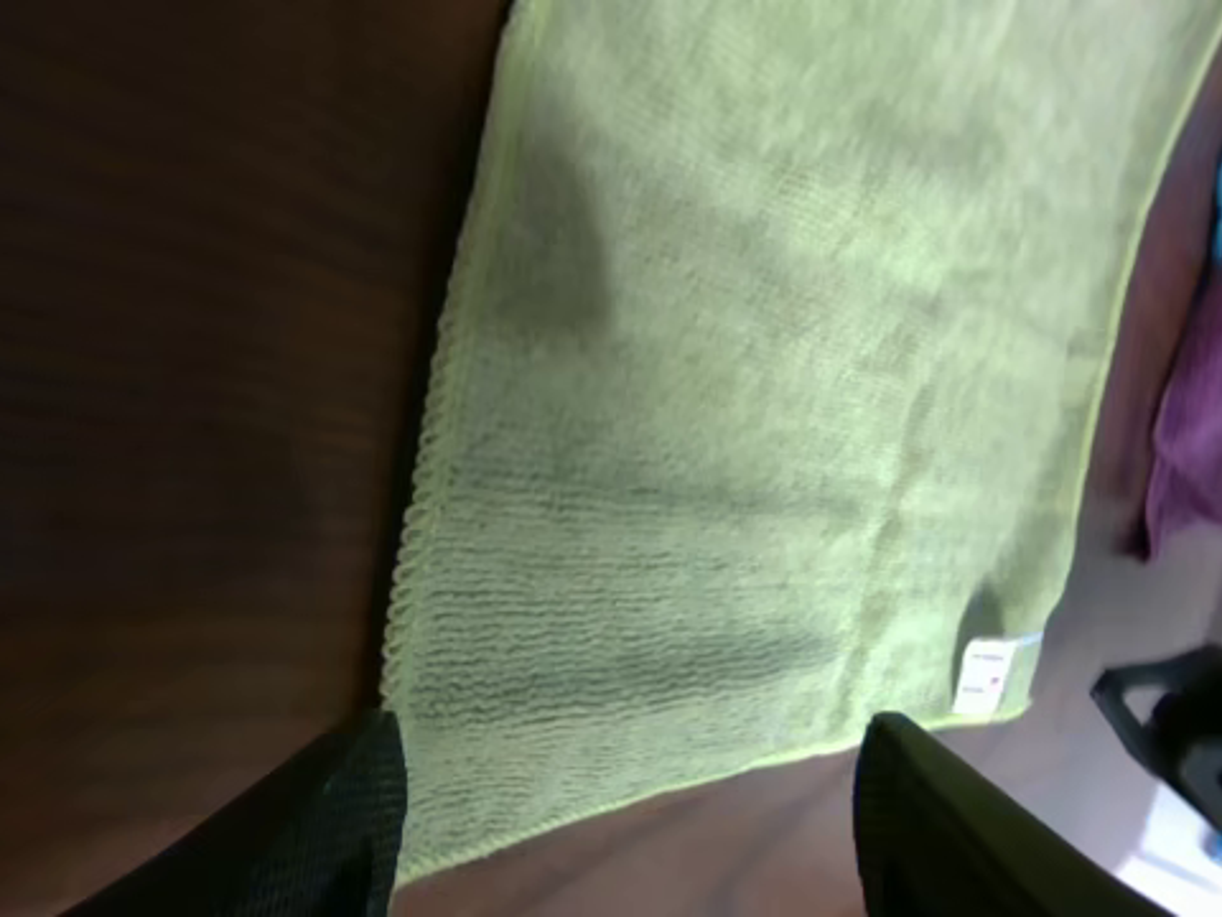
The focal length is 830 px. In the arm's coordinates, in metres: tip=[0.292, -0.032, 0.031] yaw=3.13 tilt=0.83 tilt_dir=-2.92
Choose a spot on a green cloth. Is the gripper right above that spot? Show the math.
Green cloth: at (815, 192)
Going straight down, the gripper lands at: (391, 620)
Offset right in the image: about 0.111 m
Offset up in the image: about 0.064 m
Image right, in the arm's axes = (cos(yaw), sin(yaw)) = (cos(3.13), sin(3.13)) = (-1.000, 0.012)
Image up, in the arm's axes = (-sin(yaw), cos(yaw)) = (-0.012, -1.000)
Move = offset right * image right + offset up * image up = 0.111 * (-1.000, 0.012) + 0.064 * (-0.012, -1.000) = (-0.112, -0.063) m
New position = tip + move = (0.292, -0.032) + (-0.112, -0.063) = (0.180, -0.095) m
Distance to move = sqrt((-0.112)^2 + (-0.063)^2) = 0.129 m
Lined up (within 0.02 m)? 0.129 >= 0.02, so no
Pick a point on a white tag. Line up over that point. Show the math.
White tag: at (986, 661)
Going straight down, the gripper lands at: (391, 620)
Offset right in the image: about 0.240 m
Offset up in the image: about -0.101 m
Image right, in the arm's axes = (cos(yaw), sin(yaw)) = (cos(3.13), sin(3.13)) = (-1.000, 0.012)
Image up, in the arm's axes = (-sin(yaw), cos(yaw)) = (-0.012, -1.000)
Move = offset right * image right + offset up * image up = 0.240 * (-1.000, 0.012) + (-0.101) * (-0.012, -1.000) = (-0.239, 0.104) m
New position = tip + move = (0.292, -0.032) + (-0.239, 0.104) = (0.053, 0.072) m
Distance to move = sqrt((-0.239)^2 + 0.104^2) = 0.261 m
Lined up before moving (within 0.02 m)? 0.261 >= 0.02, so no
